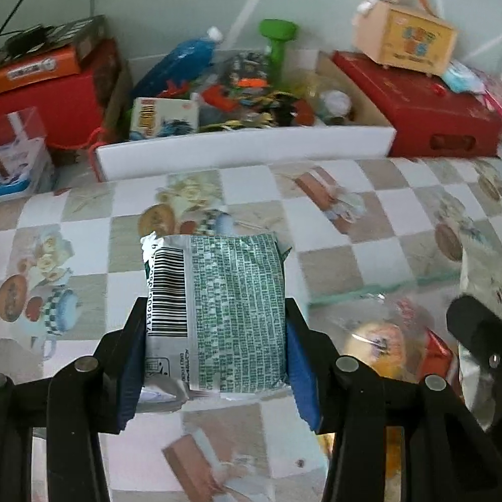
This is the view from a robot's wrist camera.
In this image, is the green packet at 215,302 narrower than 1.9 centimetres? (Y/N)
N.
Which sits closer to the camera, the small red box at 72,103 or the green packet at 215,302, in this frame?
The green packet.
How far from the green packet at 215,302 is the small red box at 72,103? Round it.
43 centimetres.
